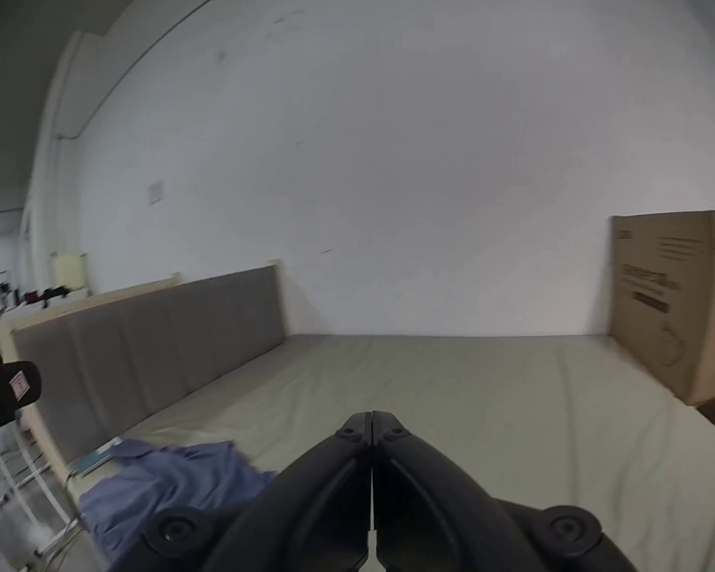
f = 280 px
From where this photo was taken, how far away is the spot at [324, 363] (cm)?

That's 96.7cm.

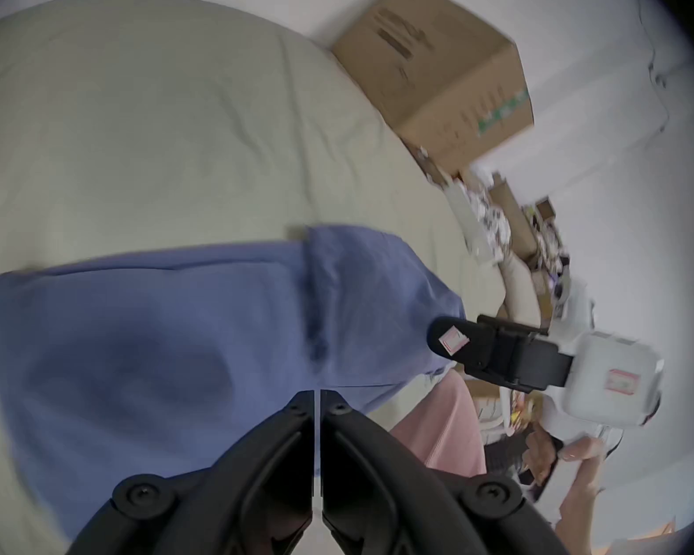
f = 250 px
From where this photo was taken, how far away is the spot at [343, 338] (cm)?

That's 21.1cm.

